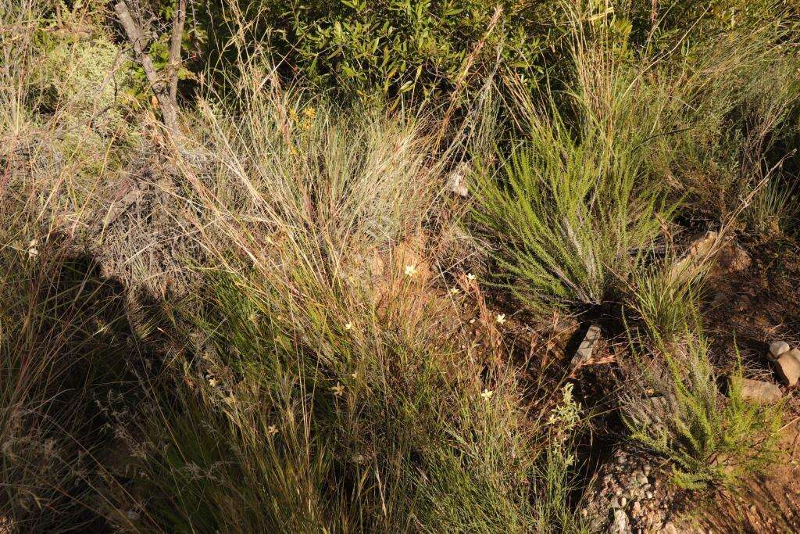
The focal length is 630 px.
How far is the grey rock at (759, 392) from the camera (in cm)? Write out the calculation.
Opposite edges: (736, 386), (782, 395)
Real span ≈ 16.8 cm
Span in pixels = √((782 - 736)² + (395 - 386)²) = 47 px
Depth = focal length × real span / span in pixels = 630 × 16.8 / 47 = 225.2 cm
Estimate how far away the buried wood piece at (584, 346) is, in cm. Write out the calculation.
Opposite edges: (598, 326), (576, 367)
Real span ≈ 18.2 cm
Span in pixels = √((598 - 576)² + (367 - 326)²) = 47 px
Depth = focal length × real span / span in pixels = 630 × 18.2 / 47 = 244.0 cm
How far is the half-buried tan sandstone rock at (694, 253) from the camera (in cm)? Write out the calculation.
Opposite edges: (717, 232), (673, 280)
Real span ≈ 27.3 cm
Span in pixels = √((717 - 673)² + (280 - 232)²) = 65 px
Depth = focal length × real span / span in pixels = 630 × 27.3 / 65 = 264.6 cm
